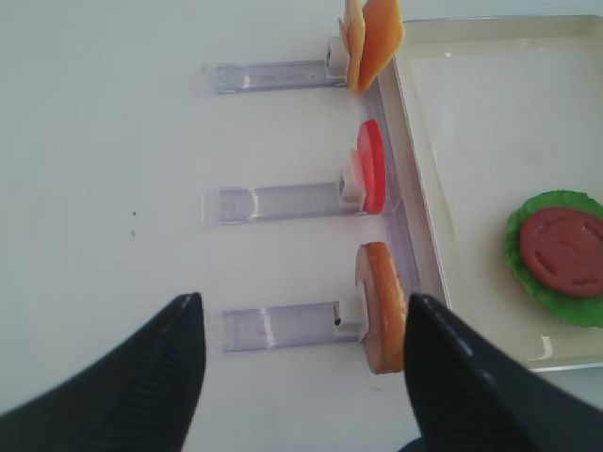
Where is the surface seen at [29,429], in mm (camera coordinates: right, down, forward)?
(-36, 30, 62)

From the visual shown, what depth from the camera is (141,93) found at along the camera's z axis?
0.476 meters

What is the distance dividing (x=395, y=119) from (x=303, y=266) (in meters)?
0.181

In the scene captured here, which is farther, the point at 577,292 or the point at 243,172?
the point at 243,172

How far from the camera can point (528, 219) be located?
1.299 feet

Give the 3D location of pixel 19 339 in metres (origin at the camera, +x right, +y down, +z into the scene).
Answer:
(-0.227, 0.107, 0.372)

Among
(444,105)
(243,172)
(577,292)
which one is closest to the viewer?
(577,292)

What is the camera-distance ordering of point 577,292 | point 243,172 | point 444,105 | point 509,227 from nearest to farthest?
1. point 577,292
2. point 509,227
3. point 243,172
4. point 444,105

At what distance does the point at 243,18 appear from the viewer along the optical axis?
52.3 cm

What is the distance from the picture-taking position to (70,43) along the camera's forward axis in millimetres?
501

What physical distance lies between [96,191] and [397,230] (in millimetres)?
278

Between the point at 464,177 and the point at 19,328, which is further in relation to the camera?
the point at 464,177

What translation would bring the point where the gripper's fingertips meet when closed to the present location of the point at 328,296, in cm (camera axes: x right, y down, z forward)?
(2.1, 4.9, 27.1)

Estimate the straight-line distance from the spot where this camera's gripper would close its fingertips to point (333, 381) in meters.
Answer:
0.266

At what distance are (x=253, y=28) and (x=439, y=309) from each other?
474mm

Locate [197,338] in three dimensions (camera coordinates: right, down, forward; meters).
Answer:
(-0.025, 0.032, 0.111)

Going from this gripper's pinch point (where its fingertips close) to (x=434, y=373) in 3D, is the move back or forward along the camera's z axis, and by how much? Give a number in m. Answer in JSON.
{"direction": "back", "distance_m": 0.023}

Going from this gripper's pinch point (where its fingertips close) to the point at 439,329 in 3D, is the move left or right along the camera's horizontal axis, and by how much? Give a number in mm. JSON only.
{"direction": "right", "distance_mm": 27}

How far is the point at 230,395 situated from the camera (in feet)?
1.171

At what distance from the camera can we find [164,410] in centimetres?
8.9

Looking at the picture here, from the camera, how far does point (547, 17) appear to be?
50.1 centimetres

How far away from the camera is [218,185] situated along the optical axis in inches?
17.10

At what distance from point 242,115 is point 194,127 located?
0.049 m

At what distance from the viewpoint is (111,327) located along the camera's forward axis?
14.86 inches

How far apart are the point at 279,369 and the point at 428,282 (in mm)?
145

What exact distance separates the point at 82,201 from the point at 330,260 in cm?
23.2

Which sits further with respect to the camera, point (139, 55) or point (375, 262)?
point (139, 55)
